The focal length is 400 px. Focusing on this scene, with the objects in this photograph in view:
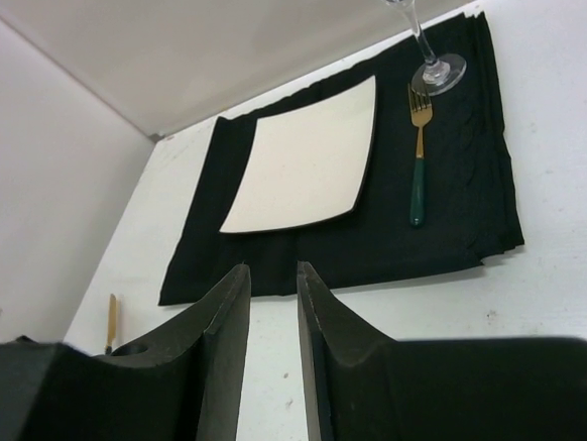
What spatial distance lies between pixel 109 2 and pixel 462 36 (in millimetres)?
572

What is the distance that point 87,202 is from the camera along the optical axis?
859 millimetres

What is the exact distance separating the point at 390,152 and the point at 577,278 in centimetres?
22.1

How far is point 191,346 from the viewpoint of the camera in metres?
0.073

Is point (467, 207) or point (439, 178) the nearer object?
point (467, 207)

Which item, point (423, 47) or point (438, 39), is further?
point (438, 39)

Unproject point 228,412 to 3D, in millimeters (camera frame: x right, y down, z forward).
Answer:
(-17, 50, 104)

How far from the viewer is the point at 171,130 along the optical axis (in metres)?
0.954

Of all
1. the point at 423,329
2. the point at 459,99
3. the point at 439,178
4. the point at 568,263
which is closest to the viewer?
the point at 568,263

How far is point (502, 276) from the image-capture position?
32.3 centimetres

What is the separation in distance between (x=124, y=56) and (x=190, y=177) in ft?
0.920

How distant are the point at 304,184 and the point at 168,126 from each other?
572 mm

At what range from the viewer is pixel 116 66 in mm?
801

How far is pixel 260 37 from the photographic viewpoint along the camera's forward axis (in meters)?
0.665

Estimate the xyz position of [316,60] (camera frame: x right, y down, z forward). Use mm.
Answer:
(39, -275, 683)

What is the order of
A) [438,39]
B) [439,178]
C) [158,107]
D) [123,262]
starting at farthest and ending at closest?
[158,107], [123,262], [438,39], [439,178]

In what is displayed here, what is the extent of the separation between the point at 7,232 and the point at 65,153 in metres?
0.200

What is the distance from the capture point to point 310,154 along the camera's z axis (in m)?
0.523

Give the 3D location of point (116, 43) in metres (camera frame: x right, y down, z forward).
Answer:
(-0.338, -0.337, 0.748)

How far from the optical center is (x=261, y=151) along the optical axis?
58.9 cm

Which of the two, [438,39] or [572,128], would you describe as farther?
[438,39]

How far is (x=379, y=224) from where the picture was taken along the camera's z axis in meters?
0.408

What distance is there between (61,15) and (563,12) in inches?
30.96
